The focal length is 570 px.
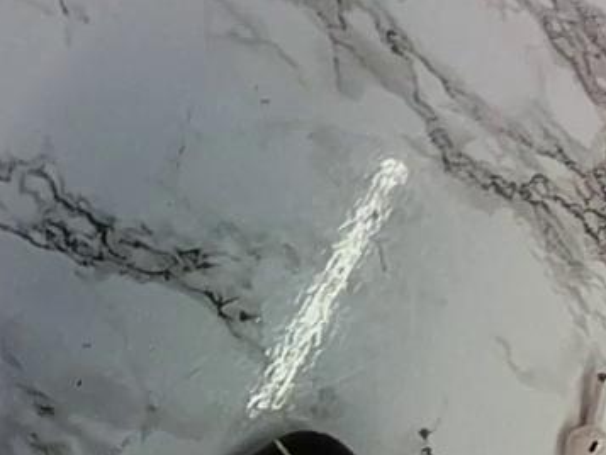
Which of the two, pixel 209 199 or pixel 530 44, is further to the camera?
pixel 530 44

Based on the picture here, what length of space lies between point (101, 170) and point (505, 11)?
154mm

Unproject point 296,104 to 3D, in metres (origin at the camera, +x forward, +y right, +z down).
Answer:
(0.171, -0.002, -0.037)

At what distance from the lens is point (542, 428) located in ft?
0.574

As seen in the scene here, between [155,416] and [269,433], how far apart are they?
0.032 m

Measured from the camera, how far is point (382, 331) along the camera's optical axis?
16.6 cm

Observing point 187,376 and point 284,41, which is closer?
point 187,376

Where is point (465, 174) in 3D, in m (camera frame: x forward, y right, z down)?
(0.182, 0.053, -0.018)

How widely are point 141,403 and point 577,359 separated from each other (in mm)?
146

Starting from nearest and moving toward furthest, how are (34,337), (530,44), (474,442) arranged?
(34,337) < (474,442) < (530,44)

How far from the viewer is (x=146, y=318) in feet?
0.495

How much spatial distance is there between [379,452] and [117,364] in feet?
0.264

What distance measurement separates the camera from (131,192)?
15.5cm

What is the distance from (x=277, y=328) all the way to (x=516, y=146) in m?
0.103

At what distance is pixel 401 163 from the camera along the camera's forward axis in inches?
6.94

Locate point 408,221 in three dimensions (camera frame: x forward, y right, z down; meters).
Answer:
(0.174, 0.032, -0.002)

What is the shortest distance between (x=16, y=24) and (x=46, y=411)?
4.53 inches

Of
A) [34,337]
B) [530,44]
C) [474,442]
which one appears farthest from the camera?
[530,44]

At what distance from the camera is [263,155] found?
0.545 ft

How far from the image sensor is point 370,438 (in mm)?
160

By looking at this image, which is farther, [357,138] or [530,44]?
[530,44]

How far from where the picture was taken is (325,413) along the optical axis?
15.9 centimetres

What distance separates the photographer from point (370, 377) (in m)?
0.163
